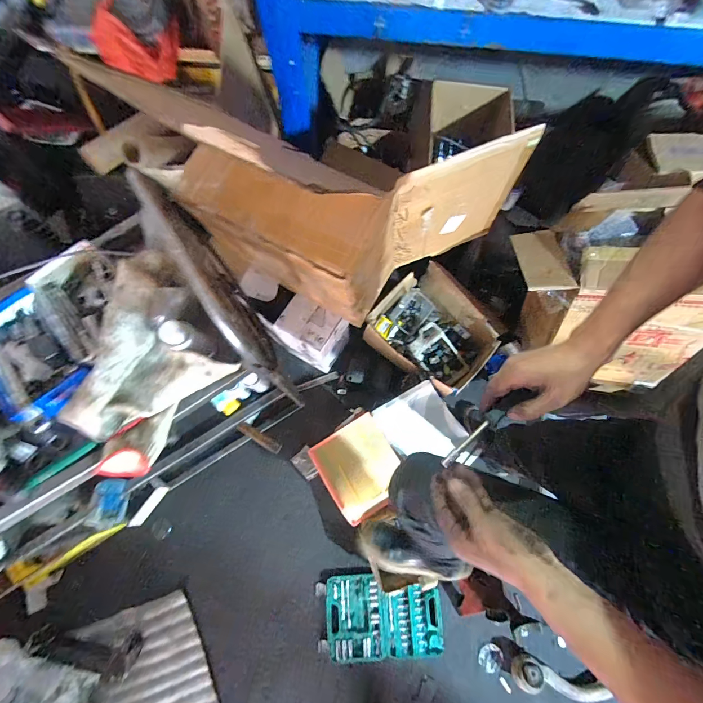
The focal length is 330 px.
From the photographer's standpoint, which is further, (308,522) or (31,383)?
(308,522)

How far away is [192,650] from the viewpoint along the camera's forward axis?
1.147 meters

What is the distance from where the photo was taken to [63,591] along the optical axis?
1145 millimetres

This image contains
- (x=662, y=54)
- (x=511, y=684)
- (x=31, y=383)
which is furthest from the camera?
(x=511, y=684)

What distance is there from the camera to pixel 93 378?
516mm

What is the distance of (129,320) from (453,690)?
1.516 meters

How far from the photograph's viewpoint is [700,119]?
1.408 metres

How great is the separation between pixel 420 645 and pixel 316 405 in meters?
0.891

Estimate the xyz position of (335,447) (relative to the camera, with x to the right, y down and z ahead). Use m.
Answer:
(-0.053, 0.319, 1.091)

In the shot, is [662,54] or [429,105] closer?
[662,54]

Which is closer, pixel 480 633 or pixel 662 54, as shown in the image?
pixel 662 54

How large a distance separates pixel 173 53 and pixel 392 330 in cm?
122.7

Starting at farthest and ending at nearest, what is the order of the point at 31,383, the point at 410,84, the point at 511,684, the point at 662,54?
the point at 410,84
the point at 511,684
the point at 662,54
the point at 31,383

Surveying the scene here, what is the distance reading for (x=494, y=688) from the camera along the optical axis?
110.7 cm

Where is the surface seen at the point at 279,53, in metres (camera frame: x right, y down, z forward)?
(-0.195, -0.804, 0.888)

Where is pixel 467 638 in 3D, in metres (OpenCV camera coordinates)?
(0.398, 0.987, 1.131)

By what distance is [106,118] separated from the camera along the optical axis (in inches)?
48.14

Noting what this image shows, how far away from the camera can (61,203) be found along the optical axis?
1.281 meters

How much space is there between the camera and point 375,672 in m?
1.132

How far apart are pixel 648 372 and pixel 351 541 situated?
46.66 inches

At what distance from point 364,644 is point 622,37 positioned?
6.217 feet

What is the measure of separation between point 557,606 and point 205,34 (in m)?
1.533

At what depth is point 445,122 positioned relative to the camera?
1461 mm
